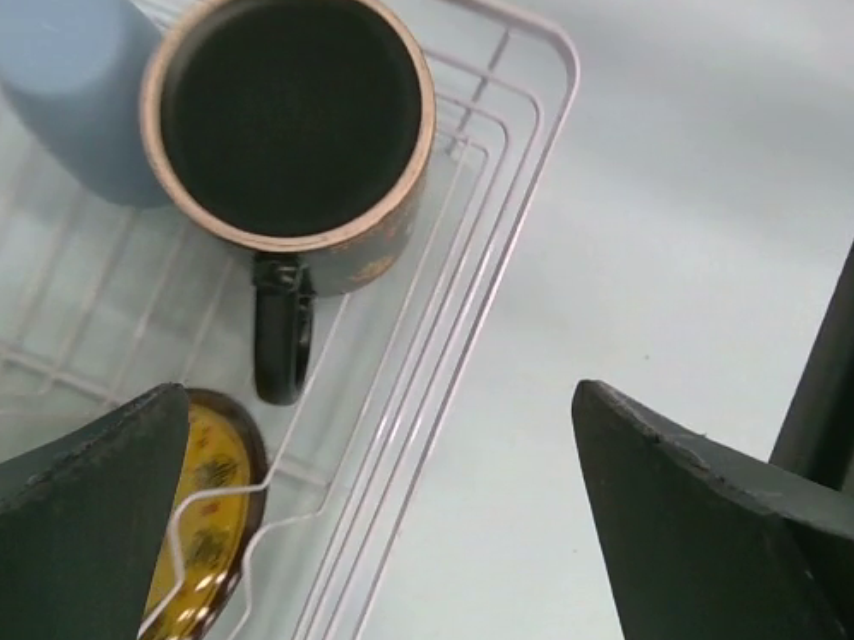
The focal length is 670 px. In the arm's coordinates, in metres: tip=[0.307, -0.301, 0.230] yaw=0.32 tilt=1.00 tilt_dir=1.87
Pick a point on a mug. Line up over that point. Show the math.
Mug: at (290, 112)
Going straight down, the gripper lands at: (372, 398)
Gap right in the image ≈ -0.030 m
Gap up in the image ≈ 0.104 m
Image right, in the arm's axes = (cos(yaw), sin(yaw)) = (cos(0.32), sin(0.32)) = (0.949, 0.315)
Image up, in the arm's axes = (-sin(yaw), cos(yaw)) = (-0.315, 0.949)
Move = gap right · image right + gap up · image up = -0.030 · (0.949, 0.315) + 0.104 · (-0.315, 0.949) = (-0.061, 0.089) m
Target = tip + move = (0.307, -0.301) + (-0.061, 0.089) = (0.246, -0.212) m
Distance to move = √((-0.061)² + 0.089²) = 0.108 m
Lined up before the move (within 0.02 m)? 0.108 ≥ 0.02, so no
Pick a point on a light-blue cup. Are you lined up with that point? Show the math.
Light-blue cup: at (69, 47)
Going straight down, the gripper lands at: (372, 398)
Gap right in the image ≈ -0.112 m
Gap up in the image ≈ 0.131 m
Image right, in the arm's axes = (cos(yaw), sin(yaw)) = (cos(0.32), sin(0.32)) = (0.949, 0.315)
Image up, in the arm's axes = (-sin(yaw), cos(yaw)) = (-0.315, 0.949)
Move = gap right · image right + gap up · image up = -0.112 · (0.949, 0.315) + 0.131 · (-0.315, 0.949) = (-0.148, 0.089) m
Target = tip + move = (0.307, -0.301) + (-0.148, 0.089) = (0.159, -0.212) m
Distance to move = √((-0.148)² + 0.089²) = 0.173 m
Lined up (within 0.02 m)? 0.173 ≥ 0.02, so no
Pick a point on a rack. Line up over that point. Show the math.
Rack: at (65, 303)
Going straight down, the gripper lands at: (372, 398)
Gap right in the image ≈ -0.165 m
Gap up in the image ≈ 0.052 m
Image right, in the arm's axes = (cos(yaw), sin(yaw)) = (cos(0.32), sin(0.32)) = (0.949, 0.315)
Image up, in the arm's axes = (-sin(yaw), cos(yaw)) = (-0.315, 0.949)
Move = gap right · image right + gap up · image up = -0.165 · (0.949, 0.315) + 0.052 · (-0.315, 0.949) = (-0.173, -0.003) m
Target = tip + move = (0.307, -0.301) + (-0.173, -0.003) = (0.134, -0.304) m
Distance to move = √((-0.173)² + (-0.003)²) = 0.173 m
Lined up before the move (within 0.02 m)? 0.173 ≥ 0.02, so no
